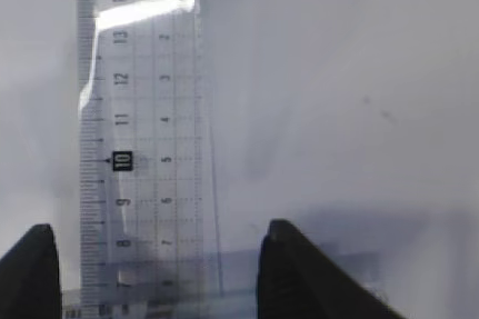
Report the horizontal and vertical correction that brings the gripper in line with the ruler seen at [139, 157]. Report lengths in cm. Round it. Answer in JSON. Positive means right and down.
=> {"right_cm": 0, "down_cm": -1}
